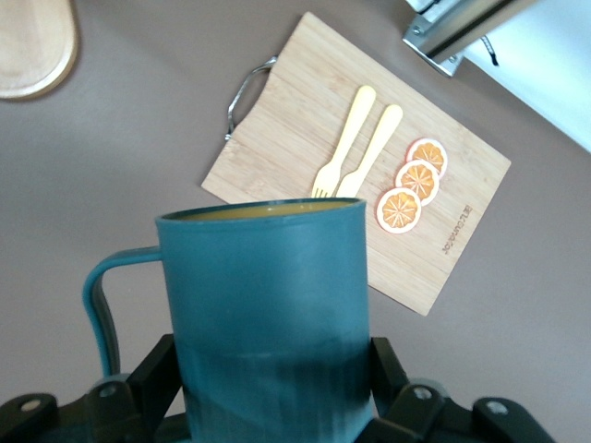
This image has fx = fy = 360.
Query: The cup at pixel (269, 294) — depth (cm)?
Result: 10.8
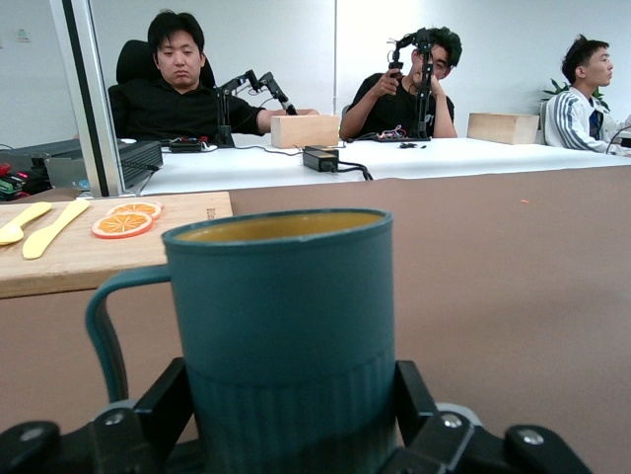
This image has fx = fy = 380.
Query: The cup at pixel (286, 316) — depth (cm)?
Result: 10.3
